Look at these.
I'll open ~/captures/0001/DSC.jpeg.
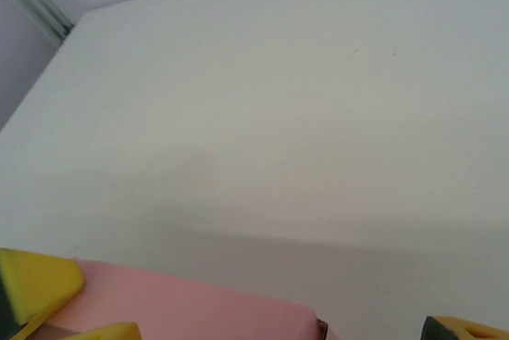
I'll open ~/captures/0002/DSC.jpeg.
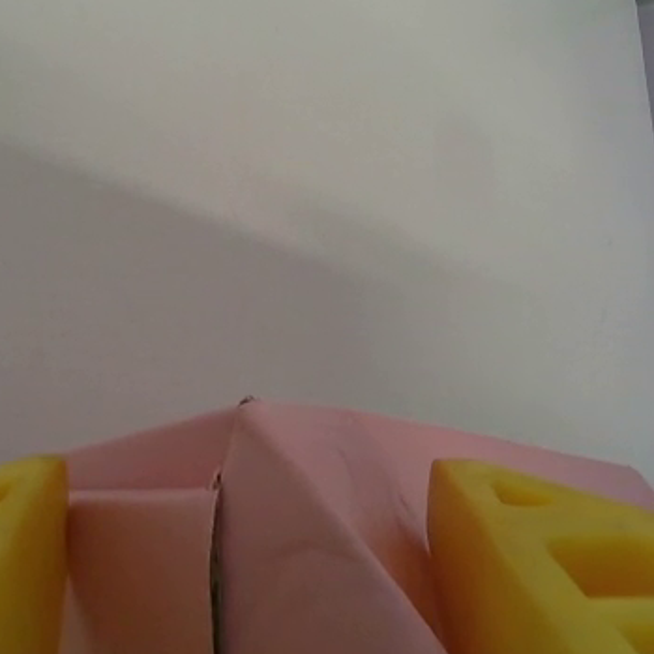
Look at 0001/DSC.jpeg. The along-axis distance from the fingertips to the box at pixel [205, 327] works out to 3.6 centimetres.
